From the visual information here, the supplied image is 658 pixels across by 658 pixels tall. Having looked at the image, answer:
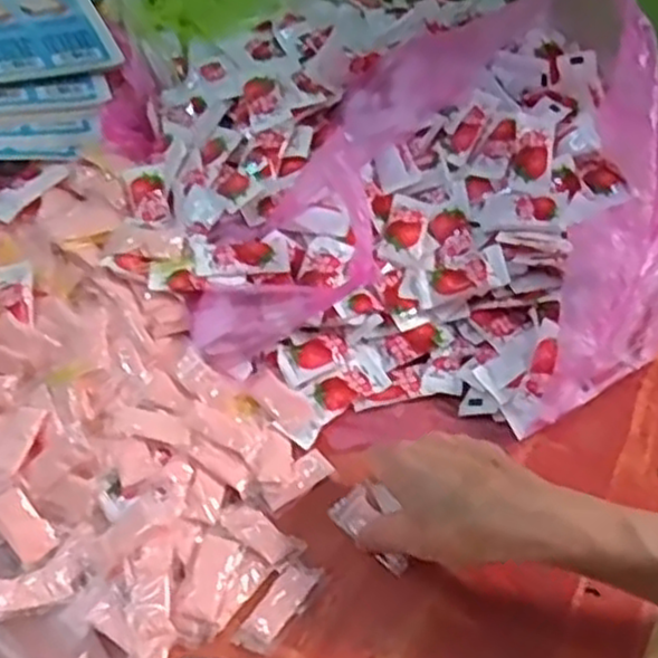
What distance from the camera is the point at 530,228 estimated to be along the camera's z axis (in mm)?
519

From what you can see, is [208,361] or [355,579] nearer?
[355,579]

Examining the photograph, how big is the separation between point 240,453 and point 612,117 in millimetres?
295

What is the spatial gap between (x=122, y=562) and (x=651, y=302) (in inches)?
13.51

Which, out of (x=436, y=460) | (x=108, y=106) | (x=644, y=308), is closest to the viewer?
(x=436, y=460)

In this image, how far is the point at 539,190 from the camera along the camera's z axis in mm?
530

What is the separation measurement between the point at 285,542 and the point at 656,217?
0.947ft

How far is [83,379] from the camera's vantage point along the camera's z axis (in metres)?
0.489

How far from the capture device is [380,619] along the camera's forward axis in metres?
0.416

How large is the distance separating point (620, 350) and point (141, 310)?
294 mm

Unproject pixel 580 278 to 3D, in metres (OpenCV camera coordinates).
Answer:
(0.150, -0.030, 0.480)

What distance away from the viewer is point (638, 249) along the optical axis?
46.6 centimetres

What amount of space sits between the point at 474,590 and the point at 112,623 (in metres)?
0.186

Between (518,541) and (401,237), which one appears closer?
(518,541)

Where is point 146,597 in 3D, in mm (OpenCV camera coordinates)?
(-91, 135, 415)

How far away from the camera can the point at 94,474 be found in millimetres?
454

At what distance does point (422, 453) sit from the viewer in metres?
0.401

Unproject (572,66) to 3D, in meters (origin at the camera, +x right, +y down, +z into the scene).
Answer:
(0.164, -0.176, 0.545)

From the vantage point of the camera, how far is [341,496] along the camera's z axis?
0.464m

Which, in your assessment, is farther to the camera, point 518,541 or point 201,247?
point 201,247

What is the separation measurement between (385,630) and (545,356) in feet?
0.599

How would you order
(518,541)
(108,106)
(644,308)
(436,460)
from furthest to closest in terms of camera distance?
(108,106)
(644,308)
(436,460)
(518,541)

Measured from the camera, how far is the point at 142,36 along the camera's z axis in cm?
65.2
